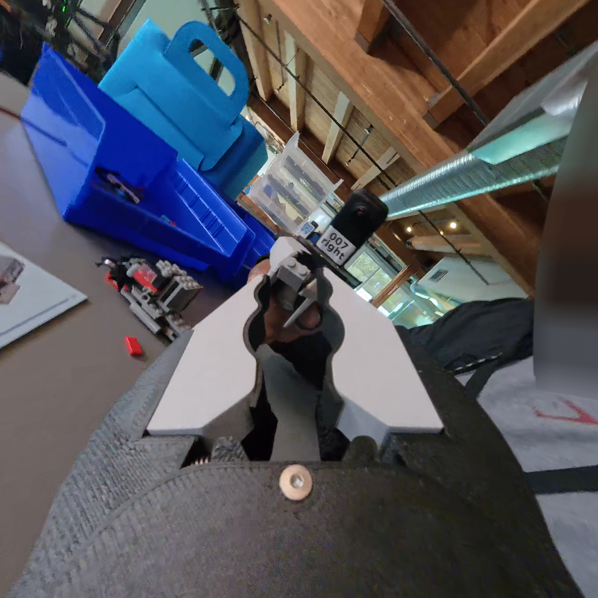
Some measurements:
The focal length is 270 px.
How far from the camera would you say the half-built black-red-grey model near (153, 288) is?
It's about 22.5 cm away.
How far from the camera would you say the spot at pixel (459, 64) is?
It's about 285.7 cm away.
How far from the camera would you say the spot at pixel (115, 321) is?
It's about 20.8 cm away.
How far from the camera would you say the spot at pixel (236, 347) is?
It's about 8.6 cm away.
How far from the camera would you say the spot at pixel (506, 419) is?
It's about 25.8 cm away.
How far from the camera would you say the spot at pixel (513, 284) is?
It's about 446.5 cm away.
